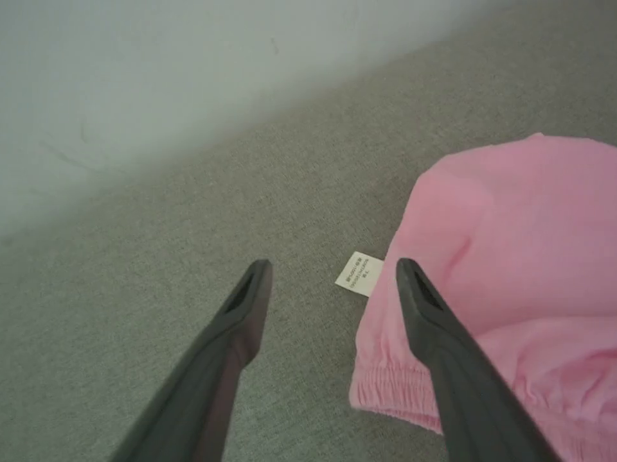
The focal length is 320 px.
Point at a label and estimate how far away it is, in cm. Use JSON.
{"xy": [360, 274], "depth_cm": 21.4}
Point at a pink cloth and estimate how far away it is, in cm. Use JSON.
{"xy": [579, 256], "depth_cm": 17.8}
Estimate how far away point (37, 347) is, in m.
0.216
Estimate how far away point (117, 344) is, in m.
0.211
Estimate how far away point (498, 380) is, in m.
0.062
